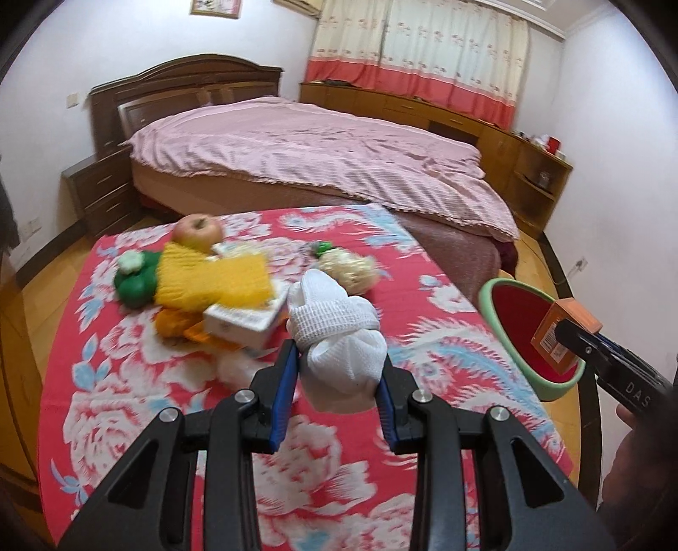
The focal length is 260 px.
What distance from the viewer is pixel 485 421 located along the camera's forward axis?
6.2 centimetres

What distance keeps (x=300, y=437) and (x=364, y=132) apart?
159.5 cm

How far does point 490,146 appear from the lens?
2139 mm

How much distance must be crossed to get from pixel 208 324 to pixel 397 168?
0.884 meters

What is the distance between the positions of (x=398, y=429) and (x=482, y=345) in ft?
0.850

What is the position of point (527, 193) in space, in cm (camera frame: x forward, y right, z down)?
(191.6, 186.0, -84.6)

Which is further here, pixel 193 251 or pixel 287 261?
pixel 287 261

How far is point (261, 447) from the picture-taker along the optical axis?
0.202ft

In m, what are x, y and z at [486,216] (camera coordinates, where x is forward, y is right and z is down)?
(0.654, 0.440, -0.187)

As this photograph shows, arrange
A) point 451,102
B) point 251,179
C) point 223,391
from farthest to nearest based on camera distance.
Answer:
point 451,102
point 251,179
point 223,391

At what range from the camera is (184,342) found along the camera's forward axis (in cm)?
22.8

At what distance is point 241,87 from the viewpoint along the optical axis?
1819 millimetres

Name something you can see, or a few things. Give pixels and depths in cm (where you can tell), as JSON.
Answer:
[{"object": "white foam-net wad", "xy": [339, 335]}, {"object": "bin", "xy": [521, 322], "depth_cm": 43.5}, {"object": "white carton", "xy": [242, 320], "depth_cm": 17.9}, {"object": "red flowered tablecloth", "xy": [127, 403], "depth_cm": 16.5}, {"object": "orange box", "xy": [548, 340], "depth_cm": 14.9}, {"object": "yellow net", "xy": [212, 280]}]

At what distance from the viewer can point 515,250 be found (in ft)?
2.268

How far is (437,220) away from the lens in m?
0.697

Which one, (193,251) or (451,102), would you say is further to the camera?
(451,102)

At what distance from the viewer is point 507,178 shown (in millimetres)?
2107

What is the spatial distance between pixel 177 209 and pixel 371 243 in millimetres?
1150
